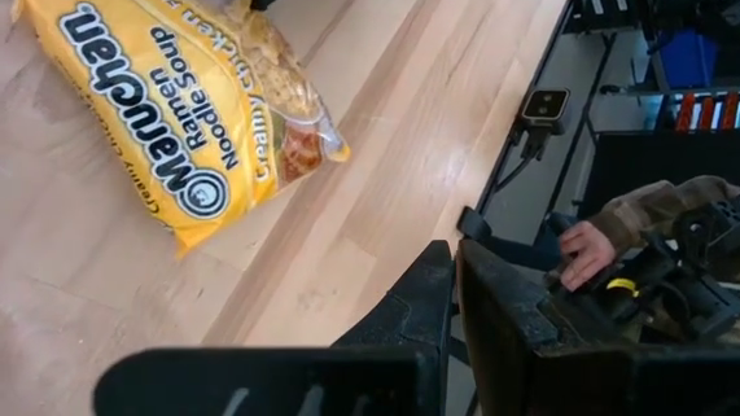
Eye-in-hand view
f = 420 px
I need to line up with the yellow Maruchan packet at pixel (176, 61). How far sideways?
11.9 cm left, more or less.
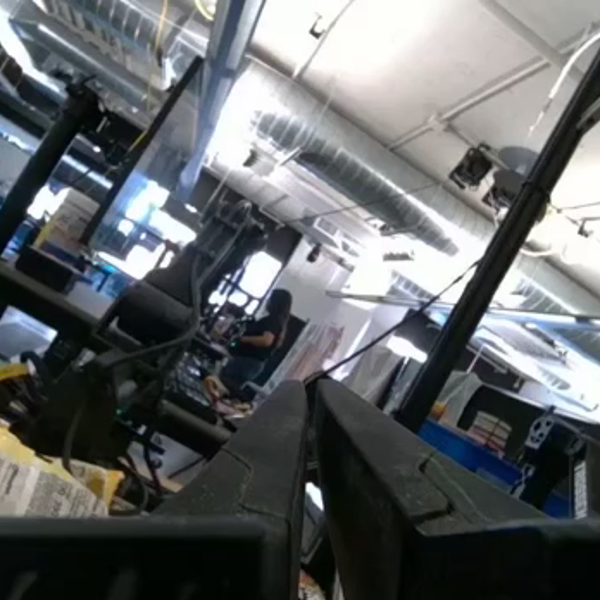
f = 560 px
I need to line up with the yellow Maruchan packet at pixel (9, 483). How far sideways?
17.8 cm left, more or less.
